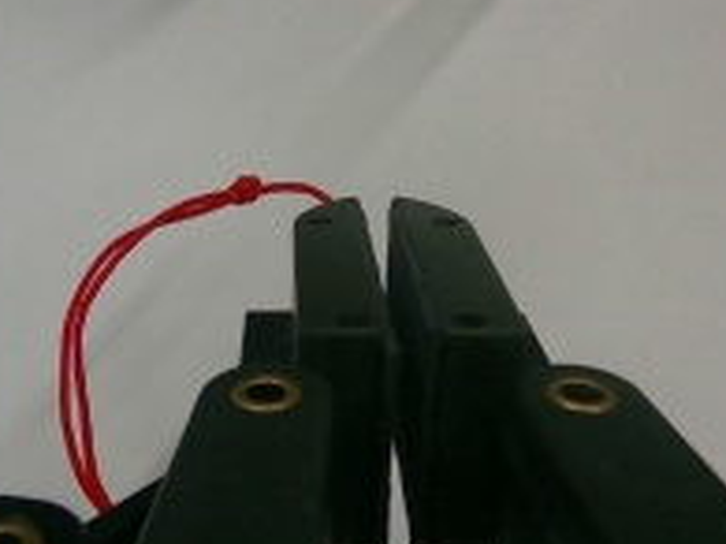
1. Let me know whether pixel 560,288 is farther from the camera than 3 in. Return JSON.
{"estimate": true}
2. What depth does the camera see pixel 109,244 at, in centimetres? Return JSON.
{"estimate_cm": 17.6}
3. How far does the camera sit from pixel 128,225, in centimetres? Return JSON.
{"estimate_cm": 17.8}
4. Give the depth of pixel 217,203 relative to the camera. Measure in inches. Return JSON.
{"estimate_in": 7.1}
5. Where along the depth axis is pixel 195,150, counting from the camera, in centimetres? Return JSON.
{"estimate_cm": 19.1}
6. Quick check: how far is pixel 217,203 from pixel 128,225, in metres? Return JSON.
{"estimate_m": 0.020}
